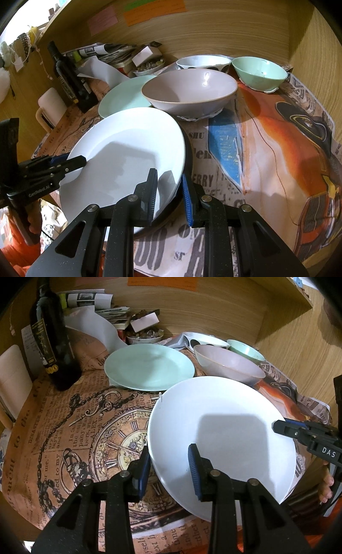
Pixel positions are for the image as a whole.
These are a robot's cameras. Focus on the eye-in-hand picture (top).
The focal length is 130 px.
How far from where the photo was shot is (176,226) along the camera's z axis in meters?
0.114

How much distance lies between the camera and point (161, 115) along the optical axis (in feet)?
0.567

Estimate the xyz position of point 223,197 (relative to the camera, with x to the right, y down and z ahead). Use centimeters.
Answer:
(5.5, 6.1, 12.0)

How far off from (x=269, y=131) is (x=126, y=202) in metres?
0.205

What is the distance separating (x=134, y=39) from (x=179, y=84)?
0.967 feet

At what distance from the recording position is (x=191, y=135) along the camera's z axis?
197mm

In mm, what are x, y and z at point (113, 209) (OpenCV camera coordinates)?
(-34, 42, 65)

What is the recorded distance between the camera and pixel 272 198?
0.326ft

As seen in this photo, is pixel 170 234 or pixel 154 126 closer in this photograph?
pixel 170 234

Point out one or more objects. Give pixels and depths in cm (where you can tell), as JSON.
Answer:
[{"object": "pale mug", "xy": [50, 103]}, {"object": "dark plate", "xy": [188, 153]}, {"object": "mauve bowl", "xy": [188, 91], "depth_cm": 26.2}, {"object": "mint bowl", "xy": [259, 72], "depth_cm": 27.1}, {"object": "white spotted bowl", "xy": [203, 61], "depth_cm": 34.1}, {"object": "white plate", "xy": [128, 153], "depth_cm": 17.9}]

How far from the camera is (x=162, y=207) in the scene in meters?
0.096

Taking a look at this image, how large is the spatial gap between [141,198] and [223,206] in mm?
53

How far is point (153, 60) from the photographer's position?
14.30 inches

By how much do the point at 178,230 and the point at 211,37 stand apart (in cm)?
45.3

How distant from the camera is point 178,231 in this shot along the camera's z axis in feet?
0.362

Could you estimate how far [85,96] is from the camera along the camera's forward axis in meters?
0.341

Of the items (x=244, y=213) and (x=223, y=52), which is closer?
(x=244, y=213)

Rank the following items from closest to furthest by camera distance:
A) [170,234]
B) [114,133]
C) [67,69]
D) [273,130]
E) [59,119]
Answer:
[170,234], [273,130], [114,133], [67,69], [59,119]
